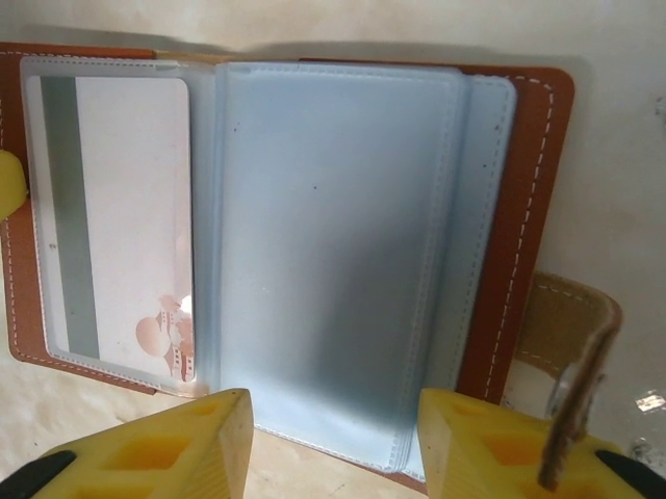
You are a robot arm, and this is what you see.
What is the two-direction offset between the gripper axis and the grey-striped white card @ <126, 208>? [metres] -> The gripper should go 0.059 metres to the left and 0.034 metres up.
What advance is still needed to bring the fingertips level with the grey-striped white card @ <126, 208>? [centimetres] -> Roughly 4.0 centimetres ahead of the tips.
